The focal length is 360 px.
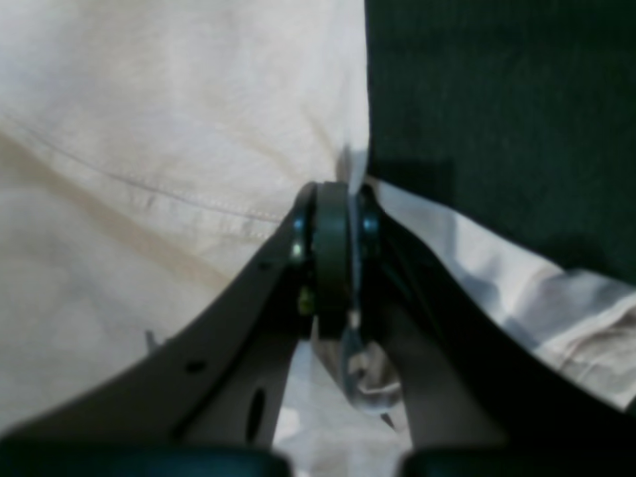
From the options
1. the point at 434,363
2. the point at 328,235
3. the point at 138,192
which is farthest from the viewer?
the point at 138,192

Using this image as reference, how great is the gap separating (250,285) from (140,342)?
0.299 ft

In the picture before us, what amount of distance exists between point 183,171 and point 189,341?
0.074 metres

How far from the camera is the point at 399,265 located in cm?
8.2

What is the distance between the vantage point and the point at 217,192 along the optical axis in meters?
0.122

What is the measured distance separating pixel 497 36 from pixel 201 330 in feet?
0.377

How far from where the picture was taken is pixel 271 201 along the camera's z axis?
12.1cm

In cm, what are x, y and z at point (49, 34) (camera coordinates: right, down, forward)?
(-8.3, -6.3, 11.7)

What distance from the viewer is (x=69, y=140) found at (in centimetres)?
12.5

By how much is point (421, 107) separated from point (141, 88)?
8.9 cm

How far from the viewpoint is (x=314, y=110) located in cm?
11.2

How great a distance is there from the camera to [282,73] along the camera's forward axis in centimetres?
11.2

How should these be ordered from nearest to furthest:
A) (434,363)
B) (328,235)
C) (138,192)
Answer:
(434,363), (328,235), (138,192)

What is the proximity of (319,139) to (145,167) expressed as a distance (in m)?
0.058

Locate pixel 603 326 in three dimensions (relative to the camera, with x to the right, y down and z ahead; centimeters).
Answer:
(9.0, 2.8, 10.7)

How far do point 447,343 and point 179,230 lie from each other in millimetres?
97

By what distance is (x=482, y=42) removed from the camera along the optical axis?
0.350 feet

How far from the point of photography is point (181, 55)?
115 millimetres

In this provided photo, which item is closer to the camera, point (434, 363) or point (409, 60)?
point (434, 363)

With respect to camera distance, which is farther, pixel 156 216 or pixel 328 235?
pixel 156 216

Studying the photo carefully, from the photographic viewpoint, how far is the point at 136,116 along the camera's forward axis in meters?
0.121

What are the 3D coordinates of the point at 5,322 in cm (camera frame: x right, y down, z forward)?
(-12.4, 3.4, 15.2)
